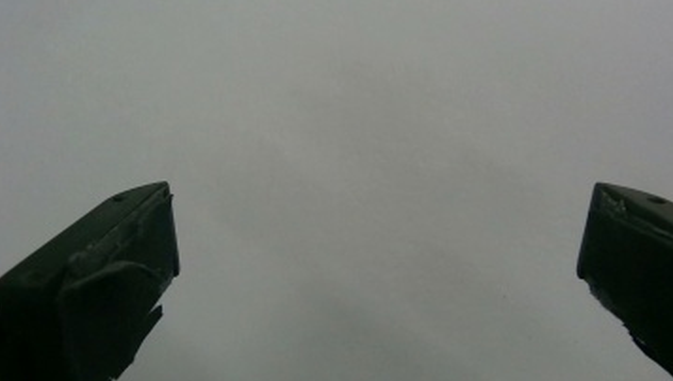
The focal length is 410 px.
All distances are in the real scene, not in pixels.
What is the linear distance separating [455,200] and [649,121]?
0.382ft

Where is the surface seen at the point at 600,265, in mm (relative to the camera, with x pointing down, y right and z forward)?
(15, 52, 81)

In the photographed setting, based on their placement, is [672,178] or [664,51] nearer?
[672,178]

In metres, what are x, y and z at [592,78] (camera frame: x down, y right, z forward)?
(-0.063, 0.145, 0.228)

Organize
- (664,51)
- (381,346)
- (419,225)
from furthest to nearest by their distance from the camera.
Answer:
(664,51)
(419,225)
(381,346)

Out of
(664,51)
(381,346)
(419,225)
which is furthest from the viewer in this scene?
(664,51)

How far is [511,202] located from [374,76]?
102 millimetres

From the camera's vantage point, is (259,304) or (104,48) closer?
(259,304)

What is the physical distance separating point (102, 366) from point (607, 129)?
0.241 metres

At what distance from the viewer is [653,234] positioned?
0.228ft

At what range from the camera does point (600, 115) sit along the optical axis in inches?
8.54

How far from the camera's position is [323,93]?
0.229 meters

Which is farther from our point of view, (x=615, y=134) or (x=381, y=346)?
(x=615, y=134)

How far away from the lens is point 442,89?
228 mm

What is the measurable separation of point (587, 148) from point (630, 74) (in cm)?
6.0

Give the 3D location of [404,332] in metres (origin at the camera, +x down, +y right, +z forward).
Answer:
(0.060, 0.029, 0.175)

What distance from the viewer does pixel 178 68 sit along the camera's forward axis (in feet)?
0.787

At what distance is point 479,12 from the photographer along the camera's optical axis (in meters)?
0.253

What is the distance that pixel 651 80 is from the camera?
0.225 meters

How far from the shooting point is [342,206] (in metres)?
0.200

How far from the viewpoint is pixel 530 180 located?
0.665 feet

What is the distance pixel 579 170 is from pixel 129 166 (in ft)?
0.754

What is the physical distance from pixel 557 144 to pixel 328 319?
0.146m
